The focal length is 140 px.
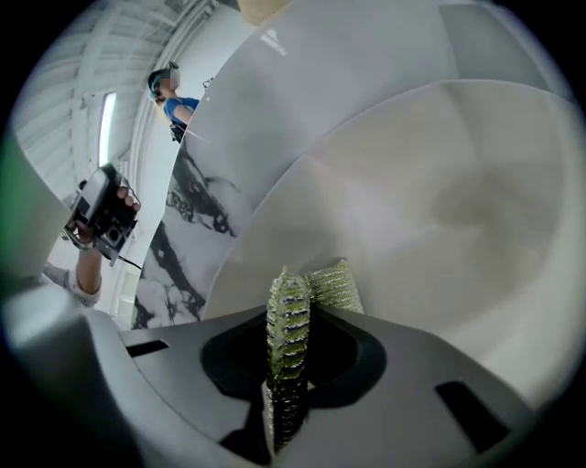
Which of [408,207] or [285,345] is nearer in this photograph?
[285,345]

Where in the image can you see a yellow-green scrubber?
[287, 339]

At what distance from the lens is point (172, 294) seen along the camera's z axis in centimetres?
8.6

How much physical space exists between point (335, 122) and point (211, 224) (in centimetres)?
15.6

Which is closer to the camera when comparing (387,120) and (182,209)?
(387,120)

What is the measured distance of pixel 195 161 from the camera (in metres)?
0.09

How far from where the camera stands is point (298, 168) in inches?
4.36

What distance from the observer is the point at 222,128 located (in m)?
0.08

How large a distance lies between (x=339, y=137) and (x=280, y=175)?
58mm

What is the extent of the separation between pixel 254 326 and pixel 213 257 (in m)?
0.10

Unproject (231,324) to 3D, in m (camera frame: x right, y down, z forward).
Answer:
(-0.035, 0.047, 0.064)

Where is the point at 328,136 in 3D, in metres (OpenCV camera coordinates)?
(0.026, -0.081, 0.096)

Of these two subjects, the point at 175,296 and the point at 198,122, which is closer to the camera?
the point at 198,122

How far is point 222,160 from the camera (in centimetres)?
9.4

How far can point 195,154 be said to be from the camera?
0.08 meters

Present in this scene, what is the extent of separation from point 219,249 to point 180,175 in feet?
0.28

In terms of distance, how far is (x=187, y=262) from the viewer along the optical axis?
0.359 feet

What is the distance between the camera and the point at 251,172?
4.28 inches
